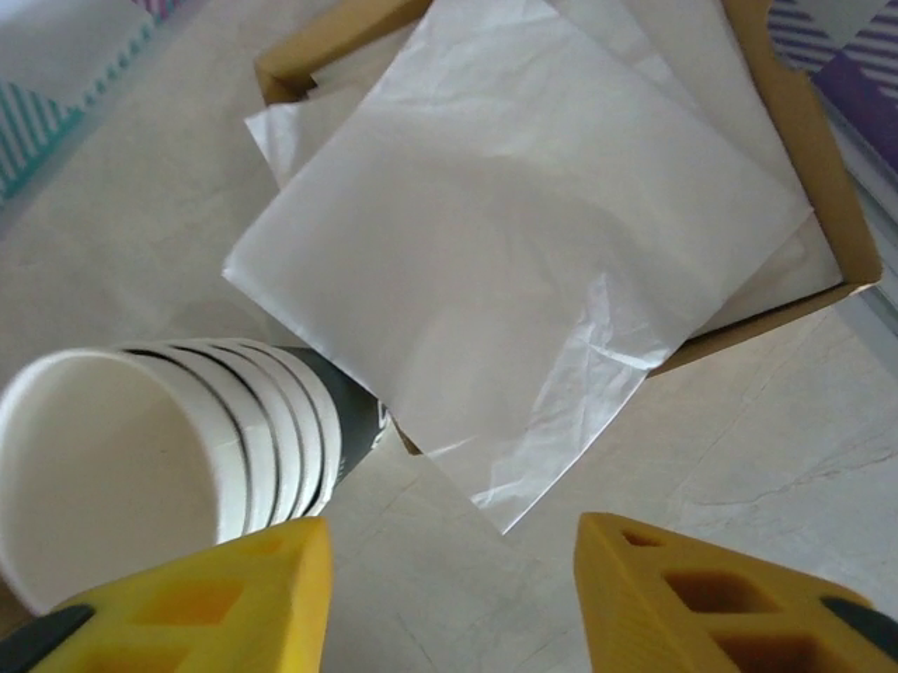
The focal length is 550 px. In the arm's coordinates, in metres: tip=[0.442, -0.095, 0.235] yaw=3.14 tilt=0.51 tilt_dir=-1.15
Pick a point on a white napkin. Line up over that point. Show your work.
White napkin: at (519, 225)
Spot straight below the gripper: (523, 427)
Error right in the image ≈ -0.005 m
Error up in the image ≈ 0.090 m
Image right, in the arm's axes = (cos(yaw), sin(yaw)) = (cos(3.14), sin(3.14)) = (-1.000, 0.002)
Image up, in the arm's axes = (-sin(yaw), cos(yaw)) = (-0.002, -1.000)
Move = error right · image right + error up · image up = -0.005 · (-1.000, 0.002) + 0.090 · (-0.002, -1.000) = (0.005, -0.090) m
Target = tip + move = (0.442, -0.095) + (0.005, -0.090) = (0.447, -0.185) m
Length of the move = √(0.005² + (-0.090)²) = 0.090 m
Lined up before the move (within 0.02 m)? 0.090 ≥ 0.02, so no
